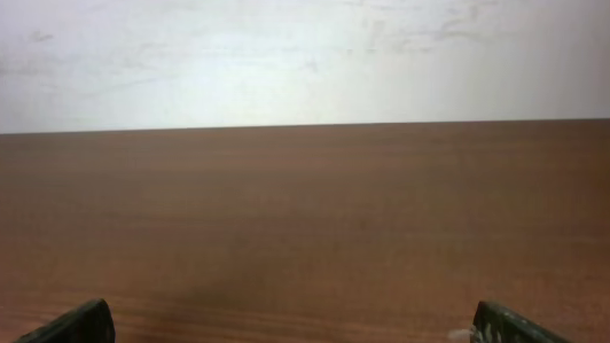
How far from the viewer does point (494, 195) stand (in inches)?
16.75

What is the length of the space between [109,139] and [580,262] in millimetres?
694

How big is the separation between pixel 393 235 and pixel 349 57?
0.313 m

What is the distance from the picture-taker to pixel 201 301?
0.322 metres

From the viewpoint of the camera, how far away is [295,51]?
584 millimetres

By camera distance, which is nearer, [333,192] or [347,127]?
[333,192]

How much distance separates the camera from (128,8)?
0.580m

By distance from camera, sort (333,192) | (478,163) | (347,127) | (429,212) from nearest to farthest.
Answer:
(429,212) < (333,192) < (478,163) < (347,127)

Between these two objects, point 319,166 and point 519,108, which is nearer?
point 319,166

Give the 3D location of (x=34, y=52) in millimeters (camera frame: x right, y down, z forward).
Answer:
(-472, -209, 636)

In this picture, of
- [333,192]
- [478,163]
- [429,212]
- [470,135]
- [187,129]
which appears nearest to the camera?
[429,212]

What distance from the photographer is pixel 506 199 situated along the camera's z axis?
0.420 meters

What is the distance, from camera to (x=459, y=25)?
0.538 meters

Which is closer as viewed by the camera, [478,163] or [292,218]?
[292,218]

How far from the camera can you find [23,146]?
66.6cm

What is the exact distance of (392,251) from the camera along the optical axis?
359mm

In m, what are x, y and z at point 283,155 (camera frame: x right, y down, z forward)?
(-0.031, -0.023, 0.553)

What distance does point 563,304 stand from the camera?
0.294 meters

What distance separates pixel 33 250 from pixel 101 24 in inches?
15.09

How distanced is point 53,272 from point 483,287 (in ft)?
1.348

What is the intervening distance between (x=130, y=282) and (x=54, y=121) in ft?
1.698

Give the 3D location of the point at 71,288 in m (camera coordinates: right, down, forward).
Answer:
(-0.224, 0.113, 0.346)

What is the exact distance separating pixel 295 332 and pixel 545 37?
52.7cm
